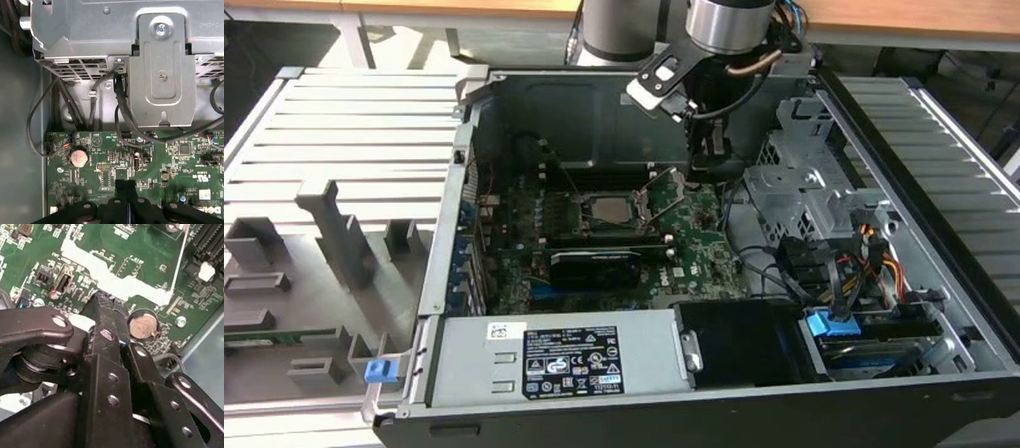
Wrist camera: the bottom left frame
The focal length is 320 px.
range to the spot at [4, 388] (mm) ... 99
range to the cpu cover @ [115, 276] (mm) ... 208
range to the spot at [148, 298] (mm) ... 217
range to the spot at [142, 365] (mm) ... 119
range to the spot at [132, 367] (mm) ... 117
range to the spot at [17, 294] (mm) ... 208
